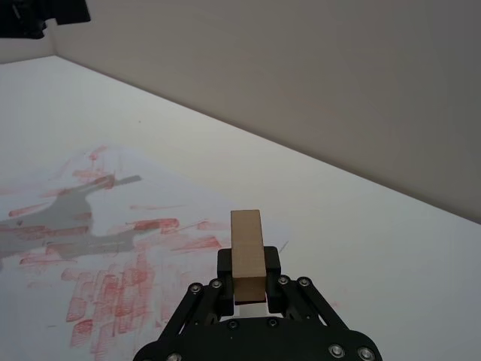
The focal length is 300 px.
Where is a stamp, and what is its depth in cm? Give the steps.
Pixel: (248, 252)
Endpoints: (246, 209), (250, 303)
Size in the image = √((250 − 246)² + (303 − 209)²) = 94 px
Real size ≈ 5.0 cm
Distance = focal length × real size / size in the image = 300 × 5.0 / 94 = 16.0 cm
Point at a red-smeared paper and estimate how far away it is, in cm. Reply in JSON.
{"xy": [91, 249], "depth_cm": 25.3}
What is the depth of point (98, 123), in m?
0.429
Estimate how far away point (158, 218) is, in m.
0.286
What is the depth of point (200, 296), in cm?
13.8
